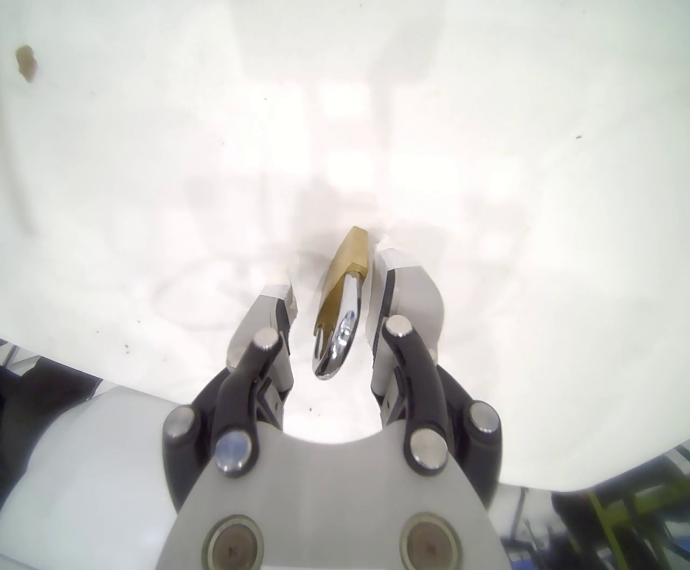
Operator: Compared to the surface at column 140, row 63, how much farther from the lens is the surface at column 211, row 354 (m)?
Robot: Approx. 0.096 m.
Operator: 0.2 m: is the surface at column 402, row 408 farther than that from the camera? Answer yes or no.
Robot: No.
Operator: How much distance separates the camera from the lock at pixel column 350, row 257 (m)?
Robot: Approx. 0.100 m.
